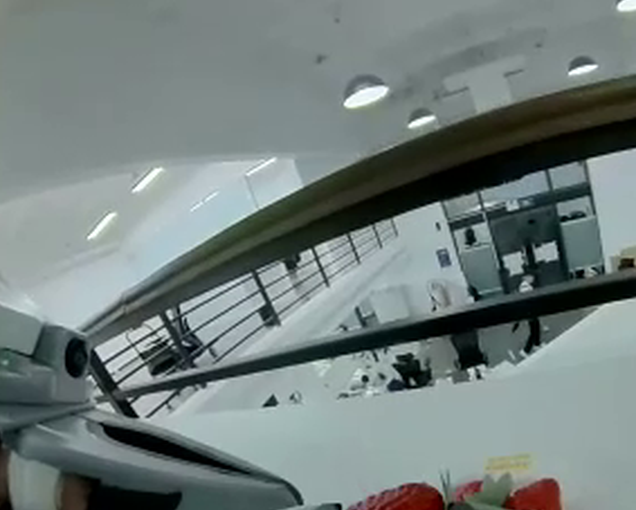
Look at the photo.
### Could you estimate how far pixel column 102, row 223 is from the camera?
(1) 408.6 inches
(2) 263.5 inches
(2) 263.5 inches

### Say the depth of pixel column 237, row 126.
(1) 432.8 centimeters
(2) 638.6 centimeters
(1) 432.8 centimeters

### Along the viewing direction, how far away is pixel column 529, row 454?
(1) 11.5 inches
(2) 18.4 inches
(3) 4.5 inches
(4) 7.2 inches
(4) 7.2 inches

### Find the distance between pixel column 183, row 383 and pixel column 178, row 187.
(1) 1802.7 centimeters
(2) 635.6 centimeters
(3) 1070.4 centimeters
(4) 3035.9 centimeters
(2) 635.6 centimeters

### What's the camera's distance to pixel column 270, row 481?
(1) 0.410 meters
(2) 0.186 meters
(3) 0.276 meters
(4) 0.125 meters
(4) 0.125 meters

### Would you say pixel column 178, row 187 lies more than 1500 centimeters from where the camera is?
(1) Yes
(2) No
(2) No

